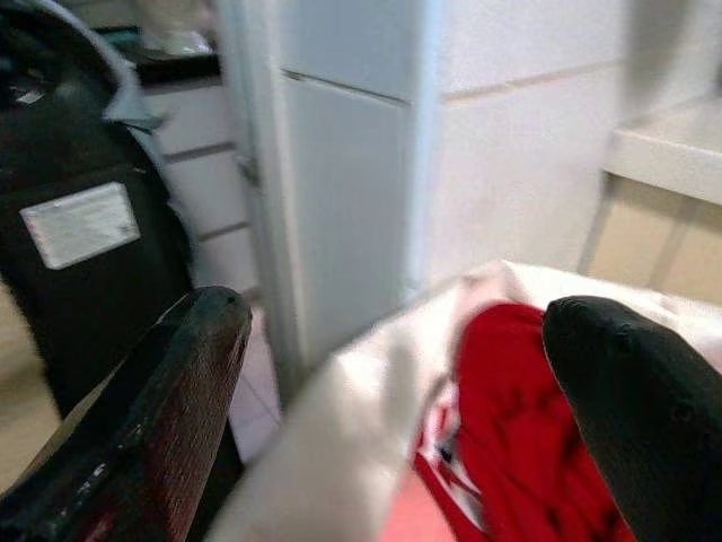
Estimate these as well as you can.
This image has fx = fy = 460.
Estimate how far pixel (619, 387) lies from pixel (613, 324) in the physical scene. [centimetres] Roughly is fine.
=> About 1 cm
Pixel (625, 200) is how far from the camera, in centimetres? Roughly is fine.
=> About 38 cm
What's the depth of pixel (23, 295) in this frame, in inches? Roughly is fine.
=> About 12 in
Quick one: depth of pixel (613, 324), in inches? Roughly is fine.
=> About 3 in
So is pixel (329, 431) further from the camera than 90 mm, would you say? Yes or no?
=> Yes
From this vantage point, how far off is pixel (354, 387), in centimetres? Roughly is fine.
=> About 23 cm
